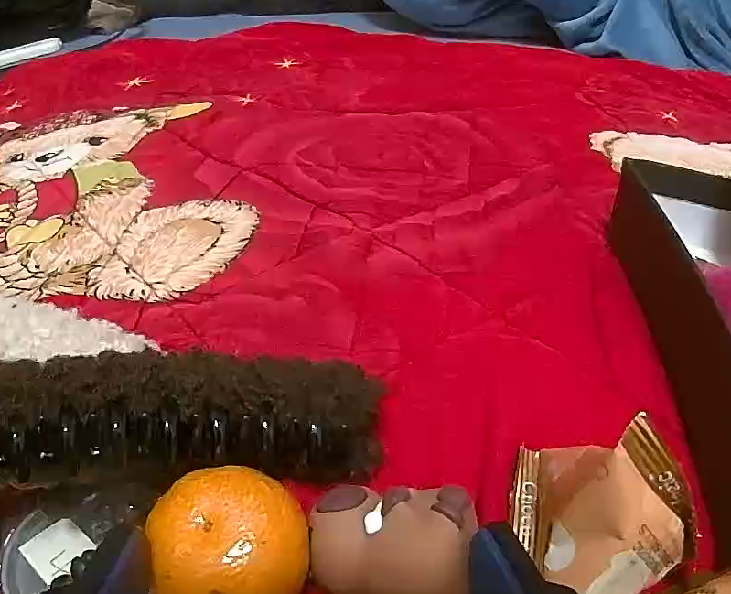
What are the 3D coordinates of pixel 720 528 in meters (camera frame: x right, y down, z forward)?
(0.104, 0.060, 0.128)

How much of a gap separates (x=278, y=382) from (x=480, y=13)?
2.031 ft

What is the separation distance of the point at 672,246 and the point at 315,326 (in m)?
0.134

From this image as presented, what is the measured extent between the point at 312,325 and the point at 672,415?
13.1cm

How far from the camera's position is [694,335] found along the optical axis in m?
0.163

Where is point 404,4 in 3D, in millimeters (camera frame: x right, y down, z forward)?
(54, -353, 610)

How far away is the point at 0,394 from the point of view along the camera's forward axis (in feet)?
0.347

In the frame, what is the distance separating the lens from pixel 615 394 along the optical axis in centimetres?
17.6

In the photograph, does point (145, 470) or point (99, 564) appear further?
point (145, 470)

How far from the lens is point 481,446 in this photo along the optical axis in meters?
0.160

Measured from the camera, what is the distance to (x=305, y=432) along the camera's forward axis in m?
0.134

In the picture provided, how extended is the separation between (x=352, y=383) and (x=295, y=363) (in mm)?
16

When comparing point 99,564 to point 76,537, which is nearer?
point 99,564

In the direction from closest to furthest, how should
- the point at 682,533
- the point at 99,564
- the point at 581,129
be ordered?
the point at 99,564, the point at 682,533, the point at 581,129

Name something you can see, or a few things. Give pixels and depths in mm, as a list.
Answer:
- brown fleece hair clip (147, 415): 121 mm
- loose mandarin (229, 546): 104 mm
- tan pig-snout toy (392, 551): 108 mm
- red quilted blanket (403, 204): 272 mm
- dark box (722, 351): 143 mm

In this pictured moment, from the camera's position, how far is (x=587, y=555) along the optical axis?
0.354ft

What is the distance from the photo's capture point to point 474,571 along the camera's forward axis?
0.327 feet

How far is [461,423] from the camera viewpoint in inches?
6.56
